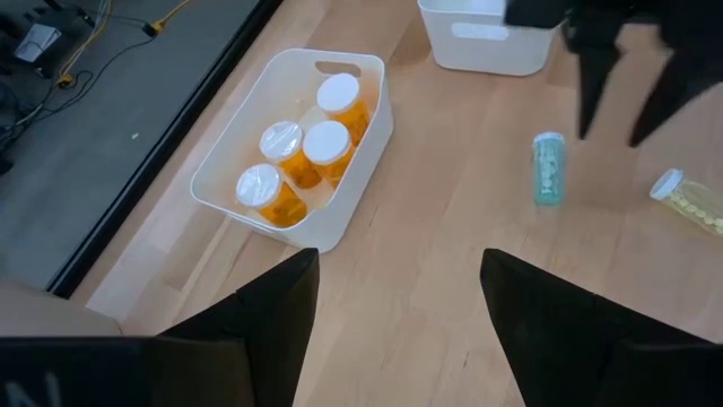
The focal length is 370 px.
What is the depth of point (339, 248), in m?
0.372
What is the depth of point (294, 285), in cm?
8.3
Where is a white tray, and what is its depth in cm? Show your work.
Location: (282, 96)
Edge pixels: (239, 107), (373, 171)
Span in the image = sqrt((373 - 239)**2 + (171 - 107)**2) = 148 px
Actual span ~ 15.9 cm
Distance = focal length * actual span / span in the image = 370 * 15.9 / 148 = 39.8 cm
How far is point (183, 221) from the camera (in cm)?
44.7
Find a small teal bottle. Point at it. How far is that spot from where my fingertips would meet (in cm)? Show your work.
Where the fingertips would meet: pixel (398, 271), depth ~ 11.0 cm
Small teal bottle: pixel (548, 145), depth ~ 33.4 cm
Forward = object depth - fingertip depth = 33.4 - 11.0 = 22.4 cm
Right of the fingertips ~ 15.9 cm
Down from the fingertips ~ -7.6 cm
Straight-line distance = sqrt(forward**2 + right**2 + down**2) = sqrt(22.4**2 + 15.9**2 + (-7.6)**2) = 28.5 cm
